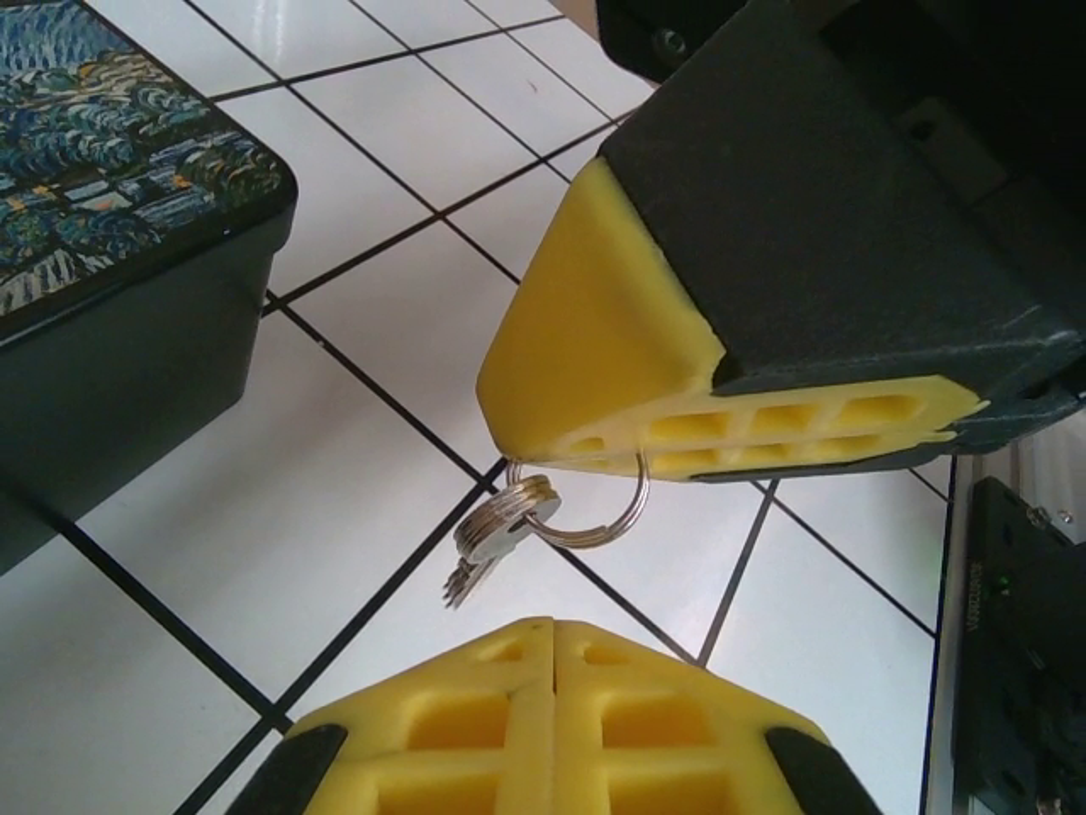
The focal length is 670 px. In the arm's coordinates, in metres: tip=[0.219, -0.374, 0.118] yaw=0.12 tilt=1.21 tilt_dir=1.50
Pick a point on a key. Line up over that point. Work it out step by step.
Key: pixel (494, 547)
Where the gripper would land: (355, 795)
Gap right in the picture ~ -0.010 m, after correcting for the viewing angle (in raw pixels, the point is right of the landing spot)
Gap up in the picture ~ 0.013 m
Picture right, in the arm's axes = (cos(yaw), sin(yaw)) = (cos(0.12), sin(0.12)) = (0.993, 0.120)
Picture up, in the arm's axes = (-sin(yaw), cos(yaw)) = (-0.120, 0.993)
Move = gap right * picture right + gap up * picture up = -0.010 * (0.993, 0.120) + 0.013 * (-0.120, 0.993) = (-0.011, 0.012) m
New position = tip + move = (0.219, -0.374) + (-0.011, 0.012) = (0.208, -0.362) m
Length of the move = sqrt((-0.011)**2 + 0.012**2) = 0.016 m
Lined up before the move (within 0.02 m)? 0.016 < 0.02, so yes
